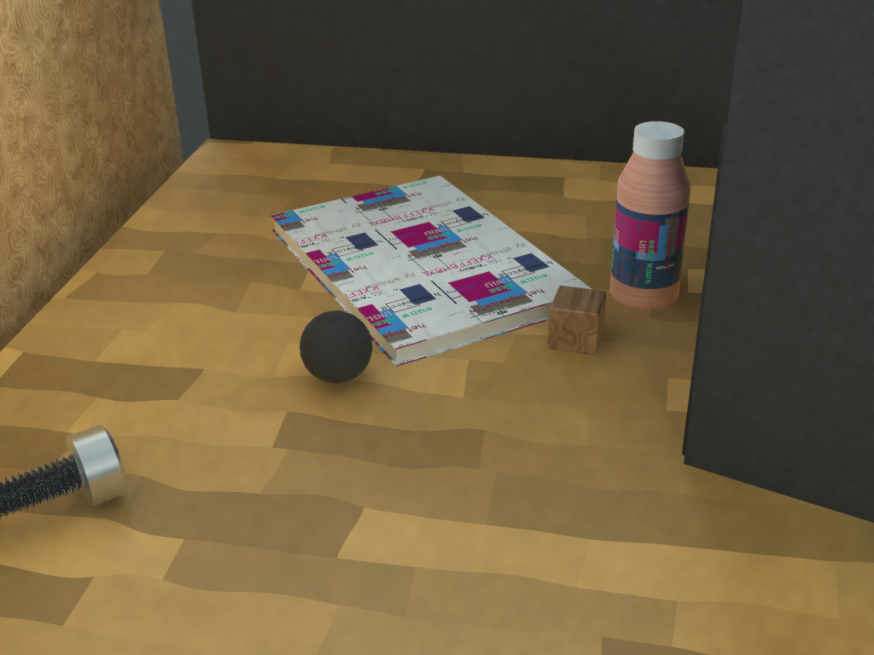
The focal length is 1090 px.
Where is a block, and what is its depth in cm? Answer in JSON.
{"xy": [577, 320], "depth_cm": 65.7}
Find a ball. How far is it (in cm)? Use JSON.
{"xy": [335, 346], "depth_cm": 62.0}
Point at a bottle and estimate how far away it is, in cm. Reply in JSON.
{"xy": [650, 219], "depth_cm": 67.9}
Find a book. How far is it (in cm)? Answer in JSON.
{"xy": [423, 267], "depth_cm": 73.9}
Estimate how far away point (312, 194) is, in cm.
87.3
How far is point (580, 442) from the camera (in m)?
0.595
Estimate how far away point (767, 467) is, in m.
0.552
